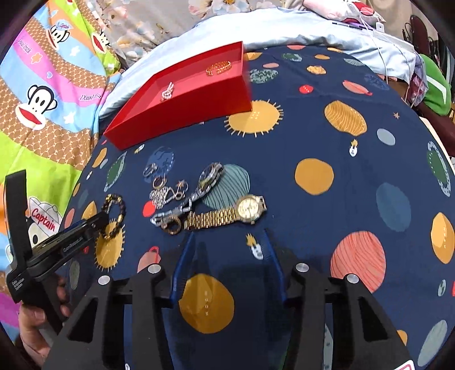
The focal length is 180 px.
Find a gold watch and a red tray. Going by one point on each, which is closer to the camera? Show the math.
Gold watch: at (248, 208), depth ≈ 13.6 cm
Red tray: at (201, 96), depth ≈ 18.2 cm
Depths: 13.6 < 18.2
Closer to the camera: gold watch
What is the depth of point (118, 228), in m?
0.181
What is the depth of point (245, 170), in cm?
15.9
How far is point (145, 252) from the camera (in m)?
0.151
